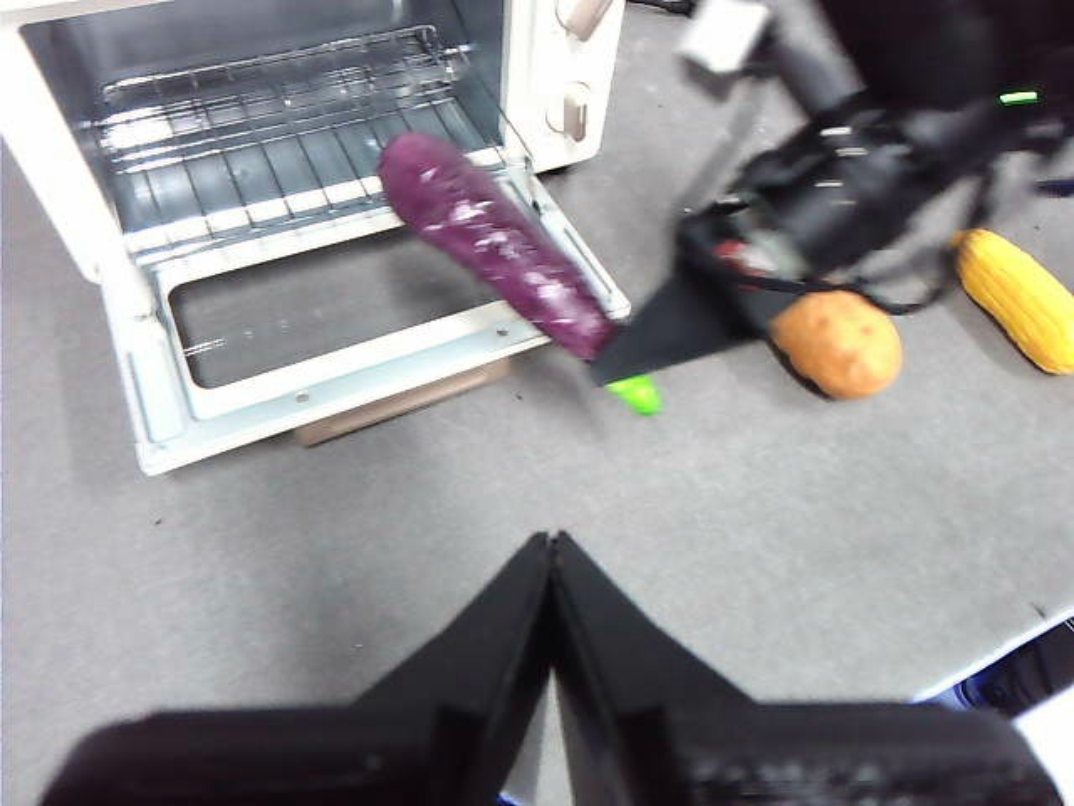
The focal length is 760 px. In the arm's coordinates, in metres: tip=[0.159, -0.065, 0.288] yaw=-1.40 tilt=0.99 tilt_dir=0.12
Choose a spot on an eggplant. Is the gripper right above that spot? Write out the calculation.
Eggplant: at (445, 197)
Going straight down, the gripper lands: below the image
Error right in the image ≈ -0.043 m
Error up in the image ≈ 0.264 m
Image right, in the arm's axes = (cos(yaw), sin(yaw)) = (cos(-1.40), sin(-1.40)) = (0.170, -0.985)
Image up, in the arm's axes = (-sin(yaw), cos(yaw)) = (0.985, 0.170)
Move = error right · image right + error up · image up = -0.043 · (0.170, -0.985) + 0.264 · (0.985, 0.170) = (0.253, 0.087) m
Target = tip + move = (0.159, -0.065) + (0.253, 0.087) = (0.412, 0.022) m
Length of the move = √(0.253² + 0.087²) = 0.268 m
Lined up (within 0.02 m)? 0.268 ≥ 0.02, so no
